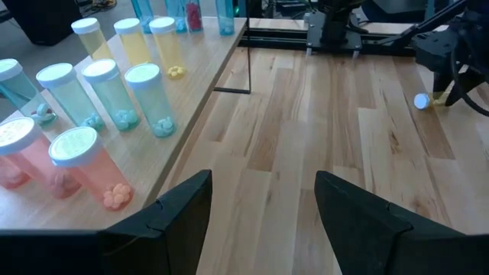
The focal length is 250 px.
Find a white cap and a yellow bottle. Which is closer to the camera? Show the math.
White cap: pixel (21, 131), depth ~ 14.8 cm
Yellow bottle: pixel (127, 26), depth ~ 25.4 cm
Comparison: 14.8 < 25.4
Closer to the camera: white cap
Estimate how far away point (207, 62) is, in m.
0.309
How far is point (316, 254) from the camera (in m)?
0.282
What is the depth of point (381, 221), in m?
0.064
